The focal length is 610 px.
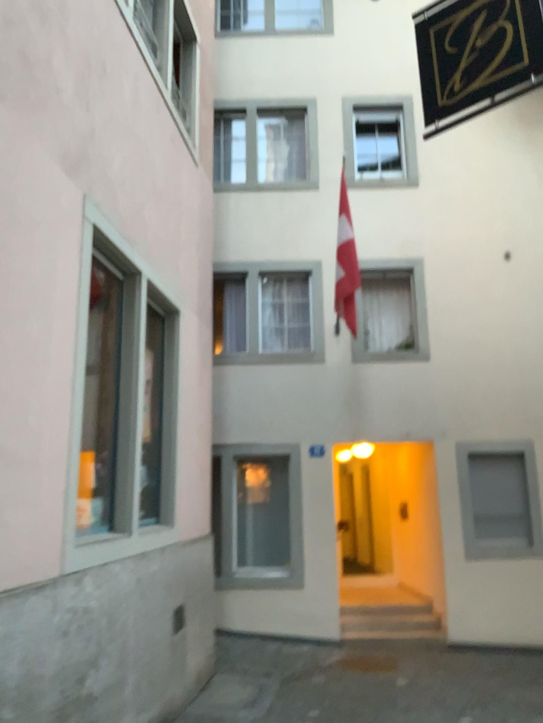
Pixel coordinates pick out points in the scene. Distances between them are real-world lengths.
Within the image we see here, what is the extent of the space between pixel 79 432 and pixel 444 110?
10.8 feet

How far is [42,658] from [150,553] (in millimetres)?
1725

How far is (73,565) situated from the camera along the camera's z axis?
11.6 feet

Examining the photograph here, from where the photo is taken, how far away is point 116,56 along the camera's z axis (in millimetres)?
4664

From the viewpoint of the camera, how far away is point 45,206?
336 cm

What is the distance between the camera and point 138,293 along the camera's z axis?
4.88 meters

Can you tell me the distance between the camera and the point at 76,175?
381 centimetres

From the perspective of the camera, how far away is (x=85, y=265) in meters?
3.81

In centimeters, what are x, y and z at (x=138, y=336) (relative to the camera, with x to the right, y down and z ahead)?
(-104, -14, 481)

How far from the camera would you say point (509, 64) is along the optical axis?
2.26 m

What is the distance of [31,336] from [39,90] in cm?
135

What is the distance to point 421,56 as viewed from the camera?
8.51ft

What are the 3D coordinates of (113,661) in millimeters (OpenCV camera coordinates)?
(-1021, 1997, 3971)

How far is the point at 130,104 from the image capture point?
196 inches

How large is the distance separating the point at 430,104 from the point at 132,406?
3149mm

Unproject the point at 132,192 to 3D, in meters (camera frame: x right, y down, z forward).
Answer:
(-1.11, -1.30, 4.92)
